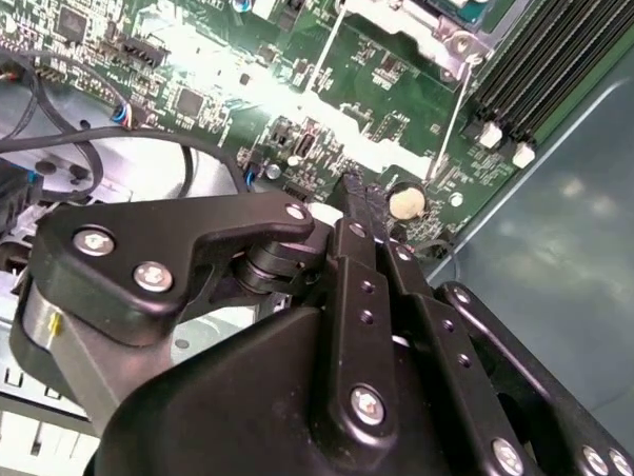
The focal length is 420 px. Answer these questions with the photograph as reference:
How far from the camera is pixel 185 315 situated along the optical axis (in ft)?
0.310

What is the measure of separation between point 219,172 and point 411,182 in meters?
0.108

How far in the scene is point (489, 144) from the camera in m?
0.191

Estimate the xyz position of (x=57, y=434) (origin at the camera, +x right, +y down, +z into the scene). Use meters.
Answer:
(-0.274, 0.208, 0.441)

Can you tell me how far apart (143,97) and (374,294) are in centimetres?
16.8

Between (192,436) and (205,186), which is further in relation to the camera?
(205,186)

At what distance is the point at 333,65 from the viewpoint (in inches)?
7.53

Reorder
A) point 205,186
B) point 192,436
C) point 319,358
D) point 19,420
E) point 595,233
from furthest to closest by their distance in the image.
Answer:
point 19,420 > point 205,186 > point 595,233 > point 319,358 > point 192,436

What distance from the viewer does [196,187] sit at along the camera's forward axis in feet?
0.811

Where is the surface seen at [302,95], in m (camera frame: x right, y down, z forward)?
(-0.007, -0.068, 0.200)

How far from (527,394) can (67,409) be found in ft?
0.716

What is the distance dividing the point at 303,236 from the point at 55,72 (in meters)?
0.168

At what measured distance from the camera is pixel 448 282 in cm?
12.4

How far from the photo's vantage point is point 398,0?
16.9 cm

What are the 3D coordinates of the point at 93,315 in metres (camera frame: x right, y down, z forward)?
(-0.036, 0.013, 0.068)

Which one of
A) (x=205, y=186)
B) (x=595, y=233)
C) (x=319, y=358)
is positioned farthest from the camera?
(x=205, y=186)

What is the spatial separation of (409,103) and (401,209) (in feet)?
0.185

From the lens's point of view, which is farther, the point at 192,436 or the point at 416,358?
the point at 416,358

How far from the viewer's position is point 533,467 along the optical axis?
6.7 cm

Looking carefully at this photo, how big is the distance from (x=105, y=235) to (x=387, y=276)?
7.2 cm

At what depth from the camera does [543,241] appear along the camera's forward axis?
209 mm

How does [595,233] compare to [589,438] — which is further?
[595,233]

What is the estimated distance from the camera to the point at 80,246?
6.9cm
